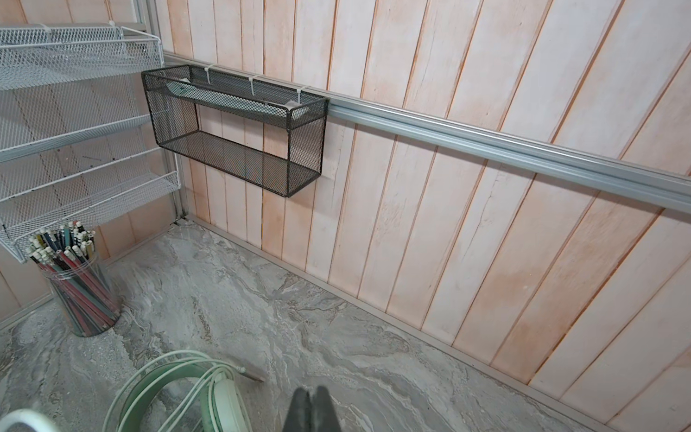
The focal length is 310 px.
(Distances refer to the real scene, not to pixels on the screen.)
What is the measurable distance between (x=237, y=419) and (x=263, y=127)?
1.668 feet

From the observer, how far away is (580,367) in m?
0.566

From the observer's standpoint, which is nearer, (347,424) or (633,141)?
(633,141)

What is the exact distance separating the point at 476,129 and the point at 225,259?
23.00 inches

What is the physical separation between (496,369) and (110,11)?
1011 millimetres

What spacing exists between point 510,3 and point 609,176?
9.15 inches

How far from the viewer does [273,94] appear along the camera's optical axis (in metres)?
0.539

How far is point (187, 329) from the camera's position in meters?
0.559

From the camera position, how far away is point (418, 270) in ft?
2.064

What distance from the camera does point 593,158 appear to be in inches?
16.78

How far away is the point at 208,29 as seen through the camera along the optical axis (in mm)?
613

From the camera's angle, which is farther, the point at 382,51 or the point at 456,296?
the point at 456,296

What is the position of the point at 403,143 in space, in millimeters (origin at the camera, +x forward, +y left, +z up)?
(550, -95, 114)

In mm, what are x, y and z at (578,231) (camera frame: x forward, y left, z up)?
(492, -330, -22)

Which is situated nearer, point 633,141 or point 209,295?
point 633,141

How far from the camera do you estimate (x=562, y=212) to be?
492 mm

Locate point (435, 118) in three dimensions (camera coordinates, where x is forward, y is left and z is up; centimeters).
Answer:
(48.3, -12.8, 13.4)

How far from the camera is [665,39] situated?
1.270 feet

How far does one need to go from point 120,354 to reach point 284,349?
0.286 meters

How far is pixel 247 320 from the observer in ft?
1.959

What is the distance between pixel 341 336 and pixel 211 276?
12.48 inches
